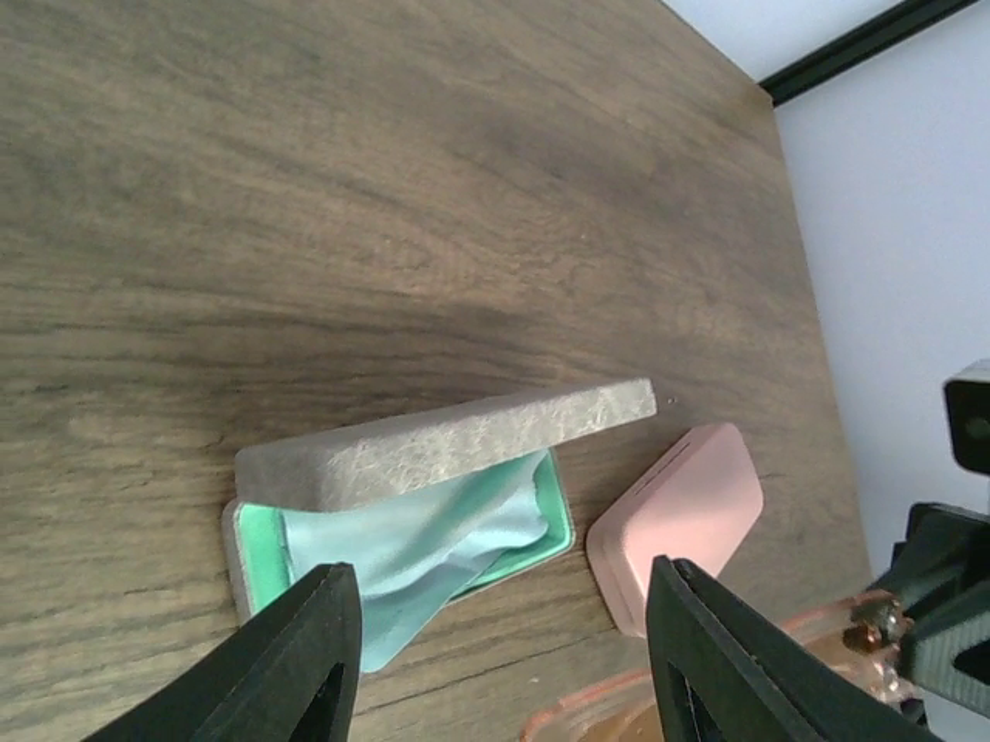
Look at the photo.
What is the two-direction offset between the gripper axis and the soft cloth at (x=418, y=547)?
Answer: Left 3.6 centimetres / down 10.3 centimetres.
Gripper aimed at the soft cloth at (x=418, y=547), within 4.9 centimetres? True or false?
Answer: False.
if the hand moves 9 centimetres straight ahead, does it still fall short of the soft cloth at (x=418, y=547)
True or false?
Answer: True.
